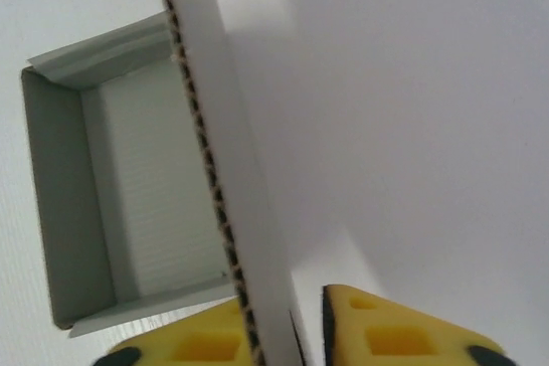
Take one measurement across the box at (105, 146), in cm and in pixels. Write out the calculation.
Real span ≈ 15.5 cm
Edges: (81, 42), (146, 315)
Apparent span = √((146 − 81)² + (315 − 42)²) = 281 px
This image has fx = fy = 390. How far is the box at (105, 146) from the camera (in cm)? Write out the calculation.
Distance from the camera = focal length × real span ÷ apparent span = 390 × 15.5 ÷ 281 = 21.5 cm
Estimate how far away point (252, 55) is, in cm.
23.6
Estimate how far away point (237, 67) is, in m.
0.23
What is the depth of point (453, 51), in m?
0.22
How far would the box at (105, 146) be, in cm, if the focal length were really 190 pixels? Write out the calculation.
Distance from the camera = focal length × real span ÷ apparent span = 190 × 15.5 ÷ 281 = 10.5 cm
